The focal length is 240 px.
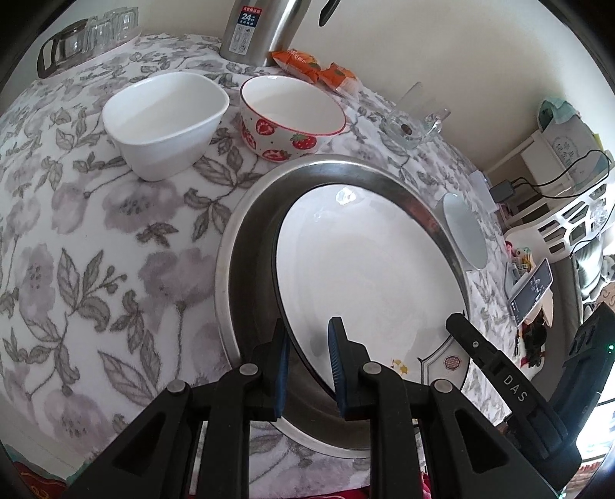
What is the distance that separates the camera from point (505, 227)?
1.639 ft

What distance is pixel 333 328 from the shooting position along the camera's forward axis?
0.111 meters

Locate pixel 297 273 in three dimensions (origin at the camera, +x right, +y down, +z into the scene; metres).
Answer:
(-0.006, 0.006, 0.146)

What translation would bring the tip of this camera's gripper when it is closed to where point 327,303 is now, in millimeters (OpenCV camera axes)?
(14, -9, 24)

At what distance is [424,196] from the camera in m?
0.330

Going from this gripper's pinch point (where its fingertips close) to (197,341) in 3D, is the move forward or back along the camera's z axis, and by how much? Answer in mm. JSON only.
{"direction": "forward", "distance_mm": 21}

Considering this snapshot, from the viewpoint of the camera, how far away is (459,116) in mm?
457

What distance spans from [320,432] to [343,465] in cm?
10.2

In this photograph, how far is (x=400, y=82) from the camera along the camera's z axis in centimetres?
41.6

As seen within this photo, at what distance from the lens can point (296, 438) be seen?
0.324 feet

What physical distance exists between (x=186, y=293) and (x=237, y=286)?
0.067 m

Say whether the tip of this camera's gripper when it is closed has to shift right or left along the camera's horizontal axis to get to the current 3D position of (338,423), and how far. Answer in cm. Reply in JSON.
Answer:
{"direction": "right", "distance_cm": 1.9}

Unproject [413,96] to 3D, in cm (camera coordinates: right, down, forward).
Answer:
(17.8, -27.9, 28.8)

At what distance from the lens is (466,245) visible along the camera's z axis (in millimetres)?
290

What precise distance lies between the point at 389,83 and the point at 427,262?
0.500 metres

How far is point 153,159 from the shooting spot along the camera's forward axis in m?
0.141

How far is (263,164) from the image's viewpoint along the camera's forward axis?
22.7 centimetres

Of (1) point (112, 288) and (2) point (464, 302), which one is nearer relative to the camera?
(1) point (112, 288)

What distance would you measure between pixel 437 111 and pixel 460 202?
162 millimetres

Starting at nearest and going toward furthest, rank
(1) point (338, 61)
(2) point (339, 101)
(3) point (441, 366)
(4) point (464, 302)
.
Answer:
(3) point (441, 366) → (4) point (464, 302) → (2) point (339, 101) → (1) point (338, 61)

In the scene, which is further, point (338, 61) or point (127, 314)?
point (338, 61)

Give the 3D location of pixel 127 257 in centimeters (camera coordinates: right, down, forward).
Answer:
(-14.1, -0.5, 14.7)

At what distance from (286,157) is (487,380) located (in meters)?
0.438

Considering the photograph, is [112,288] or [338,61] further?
[338,61]

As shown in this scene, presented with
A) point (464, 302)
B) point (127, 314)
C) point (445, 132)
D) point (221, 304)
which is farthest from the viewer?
point (445, 132)

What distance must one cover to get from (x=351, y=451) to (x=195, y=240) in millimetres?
187

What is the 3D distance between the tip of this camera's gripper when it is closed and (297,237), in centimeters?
5.7
